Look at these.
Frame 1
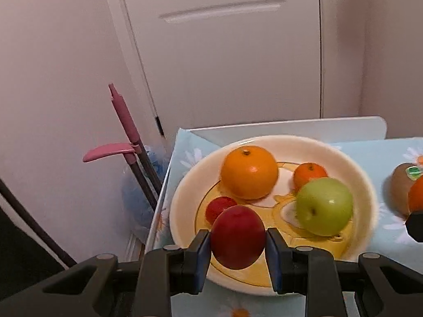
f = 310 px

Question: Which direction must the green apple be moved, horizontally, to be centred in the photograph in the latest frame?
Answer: Left

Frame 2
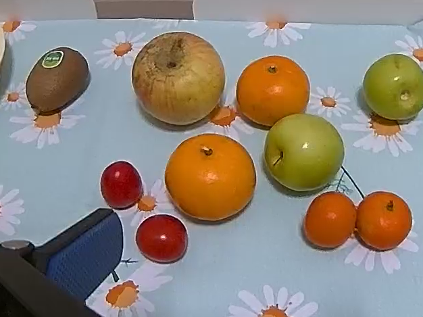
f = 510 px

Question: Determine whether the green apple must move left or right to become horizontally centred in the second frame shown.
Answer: Left

